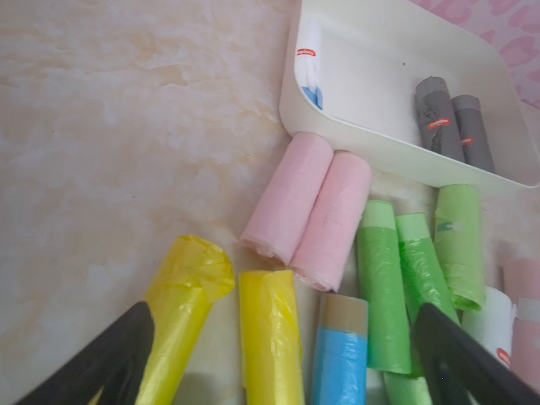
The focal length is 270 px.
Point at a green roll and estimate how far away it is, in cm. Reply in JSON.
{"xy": [389, 358], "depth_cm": 22.8}
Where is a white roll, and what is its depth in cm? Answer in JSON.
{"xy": [487, 324], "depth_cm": 27.7}
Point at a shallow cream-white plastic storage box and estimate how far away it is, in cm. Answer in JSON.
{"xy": [389, 44], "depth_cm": 46.3}
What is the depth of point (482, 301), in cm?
27.7
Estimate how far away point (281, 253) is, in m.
0.23
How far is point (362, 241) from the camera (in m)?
0.28
